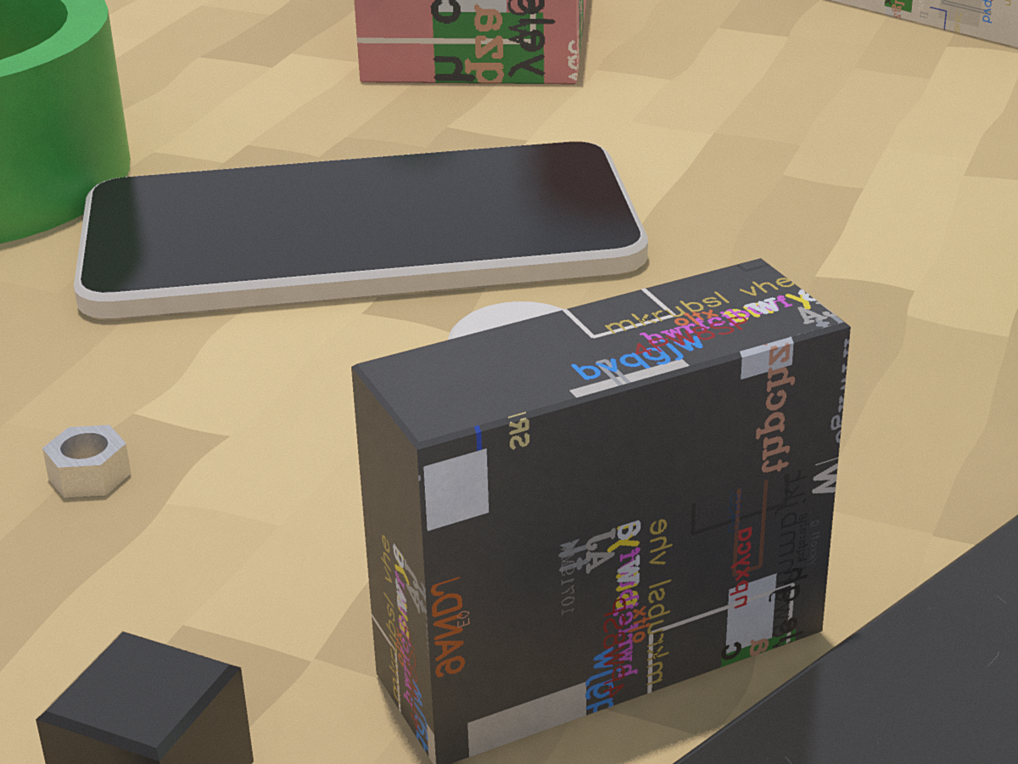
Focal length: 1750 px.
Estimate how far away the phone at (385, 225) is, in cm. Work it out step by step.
Physical size ≈ 15.1 cm
Endpoints: (79, 252), (632, 204)
Apparent size = √((632 - 79)² + (252 - 204)²) = 555 px
Distance from the camera = focal length · physical size / apparent size = 1750 · 15.1 / 555 = 47.6 cm
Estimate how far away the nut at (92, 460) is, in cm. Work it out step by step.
Physical size ≈ 1.8 cm
Endpoints: (45, 464), (128, 458)
Apparent size = √((128 - 45)² + (464 - 458)²) = 83 px
Distance from the camera = focal length · physical size / apparent size = 1750 · 1.8 / 83 = 38.0 cm
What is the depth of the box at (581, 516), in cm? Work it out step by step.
Physical size ≈ 8.9 cm
Endpoints: (368, 572), (839, 449)
Apparent size = √((839 - 368)² + (572 - 449)²) = 487 px
Distance from the camera = focal length · physical size / apparent size = 1750 · 8.9 / 487 = 32.0 cm
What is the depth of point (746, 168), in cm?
52.5
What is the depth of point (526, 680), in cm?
31.3
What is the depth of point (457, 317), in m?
0.453
